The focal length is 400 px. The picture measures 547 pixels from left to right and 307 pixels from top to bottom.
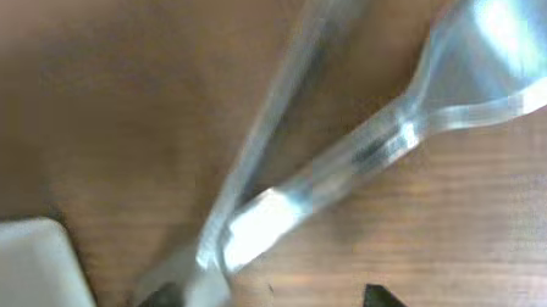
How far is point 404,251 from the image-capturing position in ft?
0.347

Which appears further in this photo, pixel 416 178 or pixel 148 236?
pixel 148 236

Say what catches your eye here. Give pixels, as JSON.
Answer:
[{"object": "clear fork", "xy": [469, 99]}]

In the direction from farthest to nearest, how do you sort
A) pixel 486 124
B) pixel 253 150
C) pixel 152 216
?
pixel 152 216 → pixel 253 150 → pixel 486 124

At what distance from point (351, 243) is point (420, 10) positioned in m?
0.062

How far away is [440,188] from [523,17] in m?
0.041

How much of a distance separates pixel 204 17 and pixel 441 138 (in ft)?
0.228

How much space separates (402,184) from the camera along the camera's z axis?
101 millimetres

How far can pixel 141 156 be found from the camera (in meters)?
0.131

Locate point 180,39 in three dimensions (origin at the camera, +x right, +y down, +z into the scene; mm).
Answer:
(-27, -33, 114)

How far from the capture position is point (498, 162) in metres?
0.091

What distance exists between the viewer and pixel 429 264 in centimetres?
10.4

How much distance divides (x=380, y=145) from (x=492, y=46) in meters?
0.033

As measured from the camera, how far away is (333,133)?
10.4 cm

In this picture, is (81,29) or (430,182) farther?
(81,29)

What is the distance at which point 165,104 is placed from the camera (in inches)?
4.79

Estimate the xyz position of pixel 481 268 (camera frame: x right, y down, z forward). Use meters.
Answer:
(0.052, 0.029, 0.099)

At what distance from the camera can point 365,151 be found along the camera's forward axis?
0.102 meters
